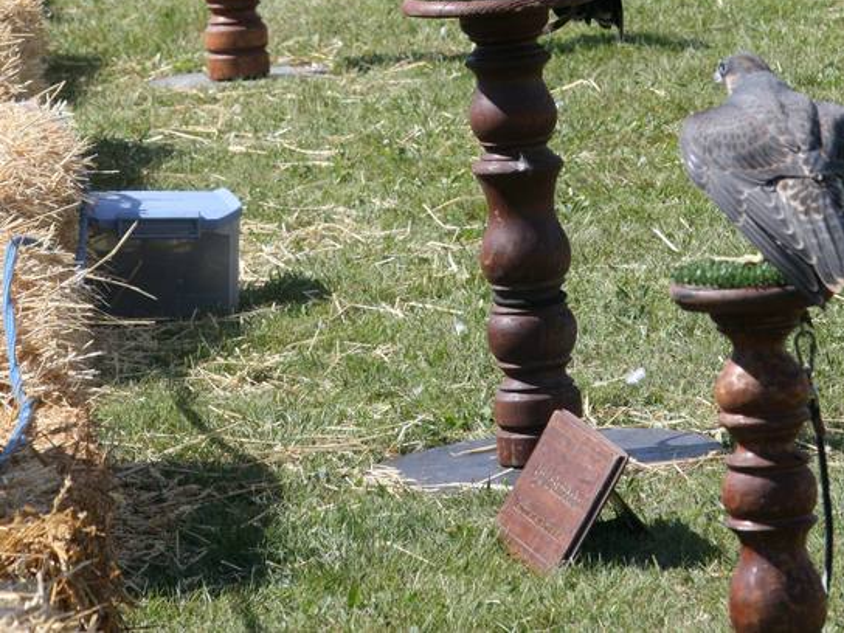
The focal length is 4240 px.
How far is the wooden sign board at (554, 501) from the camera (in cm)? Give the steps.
Edge pixels: (596, 428), (520, 561)
True size ≈ 29.2 cm
Size in pixels = √((596 - 520)² + (561 - 428)²) = 153 px
Distance from the camera = focal length × true size / size in pixels = 4240 × 29.2 / 153 = 809.2 cm
